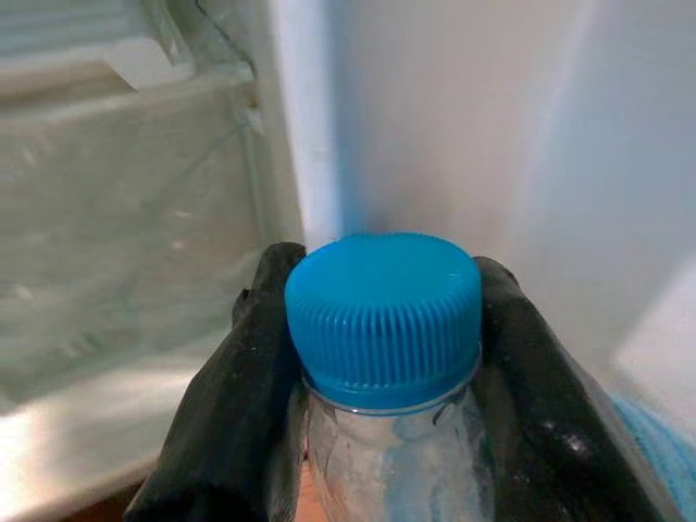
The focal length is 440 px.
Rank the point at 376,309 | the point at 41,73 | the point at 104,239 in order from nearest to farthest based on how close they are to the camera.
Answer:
the point at 376,309 → the point at 41,73 → the point at 104,239

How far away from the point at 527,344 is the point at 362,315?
0.026 meters

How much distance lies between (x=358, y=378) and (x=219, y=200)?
0.252 metres

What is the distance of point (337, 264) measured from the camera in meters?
0.074

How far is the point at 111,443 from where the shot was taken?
0.988ft

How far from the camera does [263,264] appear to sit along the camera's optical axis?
0.085m

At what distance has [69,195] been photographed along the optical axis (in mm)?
249

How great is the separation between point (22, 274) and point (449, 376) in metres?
0.301

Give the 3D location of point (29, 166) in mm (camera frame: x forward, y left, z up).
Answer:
(228, 167, 47)

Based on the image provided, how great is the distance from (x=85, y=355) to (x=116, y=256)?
0.100 meters

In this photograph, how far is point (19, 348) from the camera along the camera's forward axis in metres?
0.306

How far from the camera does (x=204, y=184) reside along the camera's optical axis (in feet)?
0.918

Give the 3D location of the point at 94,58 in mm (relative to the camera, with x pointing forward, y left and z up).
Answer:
(202, 118, 92)

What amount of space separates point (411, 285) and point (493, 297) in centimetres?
1.9

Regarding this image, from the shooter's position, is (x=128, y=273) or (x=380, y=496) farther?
(x=128, y=273)

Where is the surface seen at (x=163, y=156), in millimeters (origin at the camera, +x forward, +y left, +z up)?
(254, 107, 58)

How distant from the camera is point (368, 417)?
66mm

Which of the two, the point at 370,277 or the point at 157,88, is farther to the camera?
the point at 157,88

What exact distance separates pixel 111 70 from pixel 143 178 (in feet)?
0.222

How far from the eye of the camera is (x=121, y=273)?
0.303 metres

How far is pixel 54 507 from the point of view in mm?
282

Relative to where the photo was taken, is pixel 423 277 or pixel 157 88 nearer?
pixel 423 277

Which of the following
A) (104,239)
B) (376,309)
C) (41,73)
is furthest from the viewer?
(104,239)
